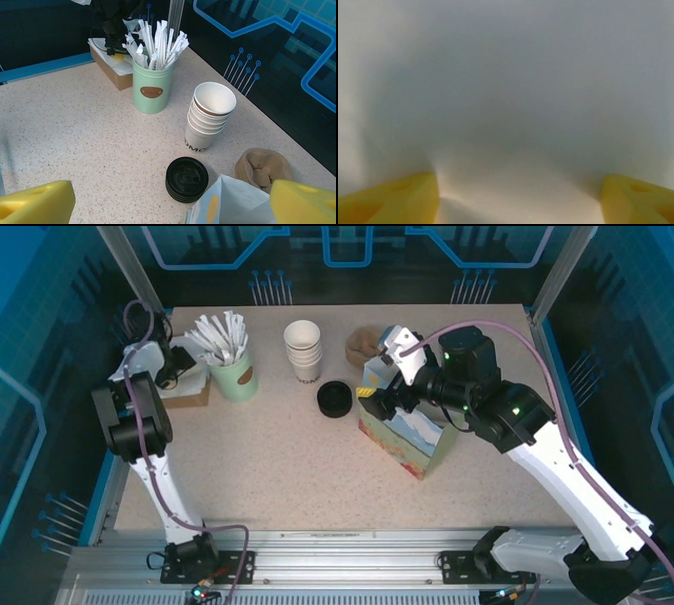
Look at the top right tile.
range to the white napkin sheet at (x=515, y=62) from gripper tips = 1.7 inches
